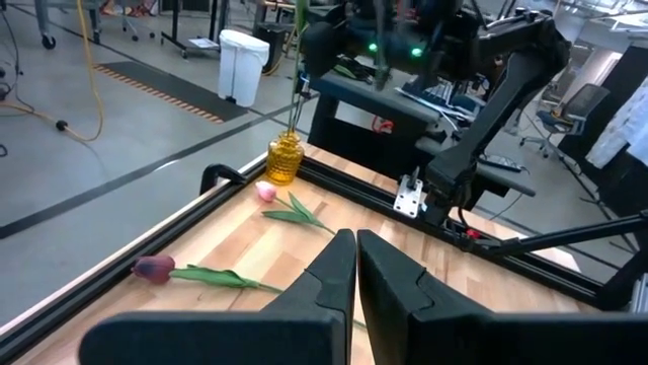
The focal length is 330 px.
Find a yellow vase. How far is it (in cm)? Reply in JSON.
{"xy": [285, 148], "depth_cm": 66.8}
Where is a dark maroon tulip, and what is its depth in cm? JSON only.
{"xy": [154, 267], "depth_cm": 39.5}
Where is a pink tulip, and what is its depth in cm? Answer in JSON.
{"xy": [266, 191], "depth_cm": 60.7}
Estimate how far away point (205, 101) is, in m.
3.028
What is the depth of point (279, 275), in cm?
47.8
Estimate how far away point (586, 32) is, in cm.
437.1
